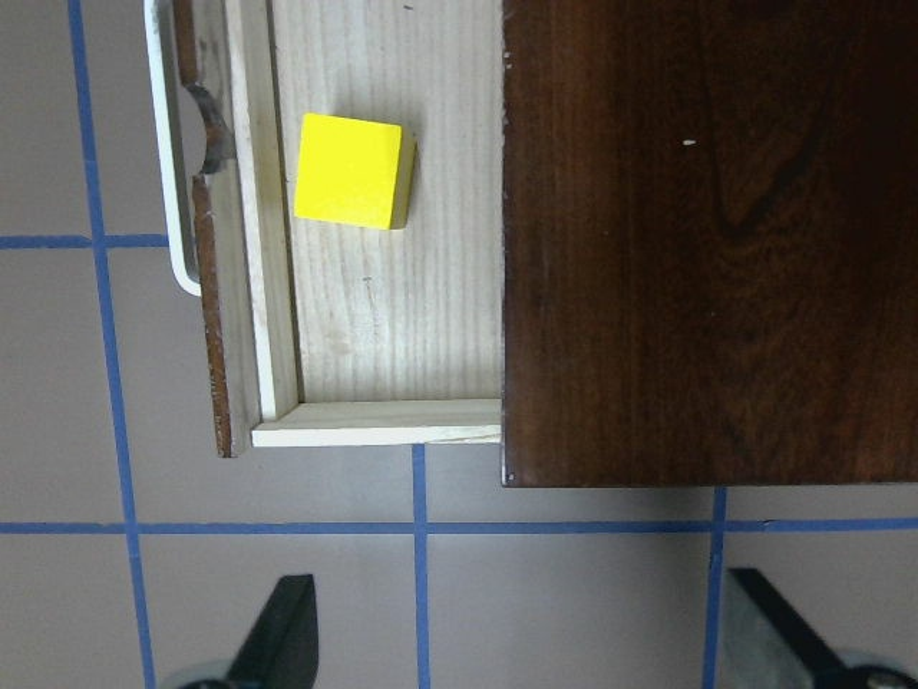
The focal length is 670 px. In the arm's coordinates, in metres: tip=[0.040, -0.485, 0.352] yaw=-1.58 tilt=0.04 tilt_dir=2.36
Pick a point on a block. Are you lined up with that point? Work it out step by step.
Block: pixel (355, 168)
Where the gripper would land: (501, 426)
Offset right in the picture ≈ -0.068 m
Offset up in the picture ≈ 0.121 m
Picture right, in the arm's axes = (cos(yaw), sin(yaw)) = (cos(-1.58), sin(-1.58)) = (-0.009, -1.000)
Picture up, in the arm's axes = (-sin(yaw), cos(yaw)) = (1.000, -0.009)
Move = offset right * picture right + offset up * picture up = -0.068 * (-0.009, -1.000) + 0.121 * (1.000, -0.009) = (0.122, 0.067) m
Target = tip + move = (0.040, -0.485) + (0.122, 0.067) = (0.162, -0.418) m
Distance to move = sqrt(0.122^2 + 0.067^2) = 0.139 m
Lined up (within 0.02 m)? 0.139 >= 0.02, so no
